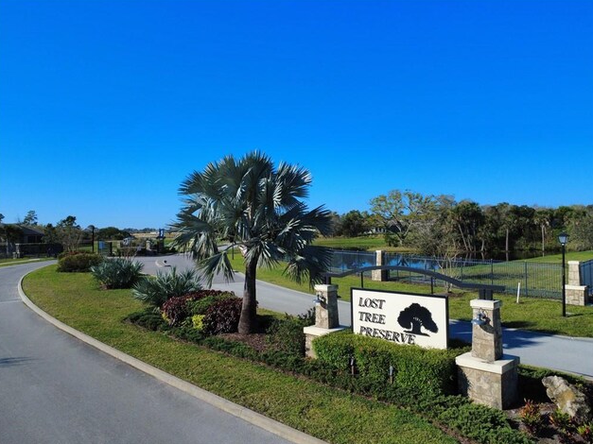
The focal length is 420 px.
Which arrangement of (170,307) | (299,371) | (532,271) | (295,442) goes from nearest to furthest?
(295,442) < (299,371) < (170,307) < (532,271)

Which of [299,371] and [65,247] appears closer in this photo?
[299,371]

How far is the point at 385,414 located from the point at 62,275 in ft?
81.7

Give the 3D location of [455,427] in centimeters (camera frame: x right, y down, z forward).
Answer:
(197, 255, 524)

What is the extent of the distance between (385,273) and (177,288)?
11740 millimetres

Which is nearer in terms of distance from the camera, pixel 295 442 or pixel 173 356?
pixel 295 442

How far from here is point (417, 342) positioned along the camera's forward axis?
22.6ft

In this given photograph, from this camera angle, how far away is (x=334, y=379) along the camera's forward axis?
6830mm

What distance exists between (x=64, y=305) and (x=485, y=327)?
46.6 feet

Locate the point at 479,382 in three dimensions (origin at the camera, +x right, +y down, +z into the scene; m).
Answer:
(2.57, 2.26, 5.95)

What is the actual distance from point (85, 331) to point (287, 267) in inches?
226

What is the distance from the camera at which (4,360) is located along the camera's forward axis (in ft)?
29.2

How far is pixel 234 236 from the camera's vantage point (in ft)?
32.7

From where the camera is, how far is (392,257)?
24.2m

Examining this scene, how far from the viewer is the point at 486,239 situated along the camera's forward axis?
54.8m

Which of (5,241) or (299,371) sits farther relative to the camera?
(5,241)

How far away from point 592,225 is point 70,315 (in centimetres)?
2990

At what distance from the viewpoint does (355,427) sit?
17.5 feet

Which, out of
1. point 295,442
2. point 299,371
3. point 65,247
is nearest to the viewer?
point 295,442

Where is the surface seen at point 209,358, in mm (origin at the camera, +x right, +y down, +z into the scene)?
(-1750, 2749, 8488)

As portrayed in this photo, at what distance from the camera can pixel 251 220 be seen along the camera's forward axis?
9.93 metres

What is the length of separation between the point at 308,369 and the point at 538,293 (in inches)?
496

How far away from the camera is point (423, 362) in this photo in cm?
625
